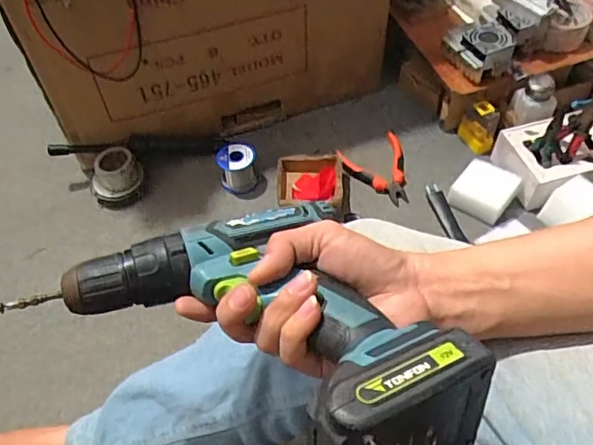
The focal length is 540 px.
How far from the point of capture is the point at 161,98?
0.923m

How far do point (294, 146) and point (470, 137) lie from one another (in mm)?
337

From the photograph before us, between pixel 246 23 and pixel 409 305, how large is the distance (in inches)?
25.54

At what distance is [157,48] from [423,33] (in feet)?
1.635

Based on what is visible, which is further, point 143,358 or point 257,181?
point 257,181

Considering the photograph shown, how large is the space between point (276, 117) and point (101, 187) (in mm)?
359

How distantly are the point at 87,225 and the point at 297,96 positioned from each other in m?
0.461

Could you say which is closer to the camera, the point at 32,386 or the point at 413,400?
the point at 413,400

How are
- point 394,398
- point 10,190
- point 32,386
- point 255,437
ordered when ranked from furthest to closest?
point 10,190, point 32,386, point 255,437, point 394,398

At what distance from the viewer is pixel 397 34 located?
1.024 m

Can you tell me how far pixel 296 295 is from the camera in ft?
1.045

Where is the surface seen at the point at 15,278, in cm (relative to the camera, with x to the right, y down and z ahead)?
(-46.5, 9.3, 87.6)

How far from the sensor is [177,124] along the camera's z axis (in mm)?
978

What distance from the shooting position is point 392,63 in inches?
41.00

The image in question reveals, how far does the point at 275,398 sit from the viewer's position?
454 mm

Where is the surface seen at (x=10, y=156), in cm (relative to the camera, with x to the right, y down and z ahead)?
(-55.5, -12.7, 102.5)

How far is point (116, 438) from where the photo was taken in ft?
1.884

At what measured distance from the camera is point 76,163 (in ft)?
3.290

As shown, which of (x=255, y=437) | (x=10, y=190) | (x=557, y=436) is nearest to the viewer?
(x=557, y=436)

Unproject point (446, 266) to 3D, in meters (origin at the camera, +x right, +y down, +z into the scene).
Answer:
(0.096, 0.028, 0.356)

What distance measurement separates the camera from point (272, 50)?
935 millimetres

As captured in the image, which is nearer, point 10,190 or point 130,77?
point 130,77

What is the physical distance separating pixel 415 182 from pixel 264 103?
1.036 ft
